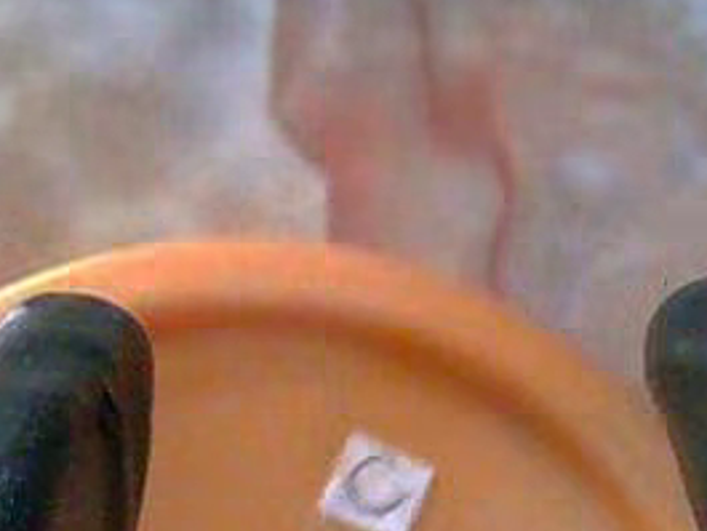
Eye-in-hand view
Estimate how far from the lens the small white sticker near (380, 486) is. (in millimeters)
139 millimeters
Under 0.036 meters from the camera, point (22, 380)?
no
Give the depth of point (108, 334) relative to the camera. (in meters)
0.092 meters
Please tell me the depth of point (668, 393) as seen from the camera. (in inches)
3.9 inches
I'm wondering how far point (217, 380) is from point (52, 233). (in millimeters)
75 millimeters
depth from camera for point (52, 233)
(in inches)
7.9 inches
